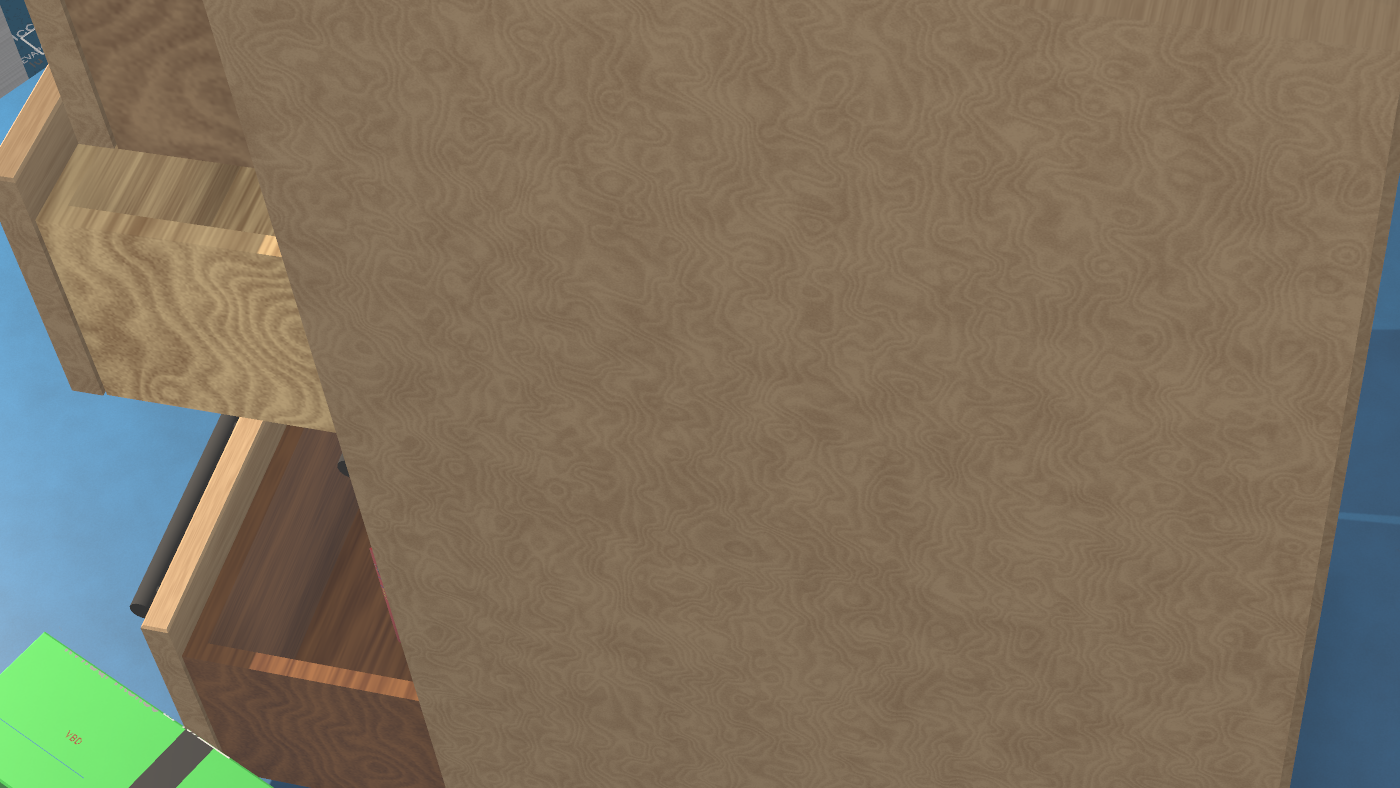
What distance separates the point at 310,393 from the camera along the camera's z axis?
881mm

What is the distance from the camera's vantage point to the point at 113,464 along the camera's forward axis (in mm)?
1255

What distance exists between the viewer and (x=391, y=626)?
115.7cm

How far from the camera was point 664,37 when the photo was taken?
0.663m

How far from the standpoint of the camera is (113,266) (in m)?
0.854

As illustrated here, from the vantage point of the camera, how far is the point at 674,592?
2.833 ft

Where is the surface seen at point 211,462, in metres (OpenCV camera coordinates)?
(-0.214, 0.030, 1.149)

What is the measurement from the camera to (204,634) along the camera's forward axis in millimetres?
1056

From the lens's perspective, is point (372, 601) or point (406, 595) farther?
point (372, 601)

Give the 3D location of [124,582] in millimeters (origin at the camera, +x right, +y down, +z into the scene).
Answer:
(-266, 87, 1211)

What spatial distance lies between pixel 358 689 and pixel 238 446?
0.407 feet

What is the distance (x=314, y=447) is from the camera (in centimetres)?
113.5

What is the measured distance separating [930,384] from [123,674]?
558 mm

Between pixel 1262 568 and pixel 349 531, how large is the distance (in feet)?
1.748

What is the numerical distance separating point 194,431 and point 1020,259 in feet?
2.169

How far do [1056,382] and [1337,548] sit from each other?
0.481 m

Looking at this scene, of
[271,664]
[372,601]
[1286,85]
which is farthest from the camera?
[372,601]

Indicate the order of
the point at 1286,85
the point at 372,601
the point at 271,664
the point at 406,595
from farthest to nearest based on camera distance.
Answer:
the point at 372,601 → the point at 271,664 → the point at 406,595 → the point at 1286,85

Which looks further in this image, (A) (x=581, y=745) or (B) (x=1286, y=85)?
(A) (x=581, y=745)

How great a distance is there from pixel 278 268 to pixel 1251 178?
0.327m

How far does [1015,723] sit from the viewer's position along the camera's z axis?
87.1 cm

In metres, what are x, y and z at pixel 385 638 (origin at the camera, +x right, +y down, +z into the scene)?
(-0.138, 0.108, 1.153)
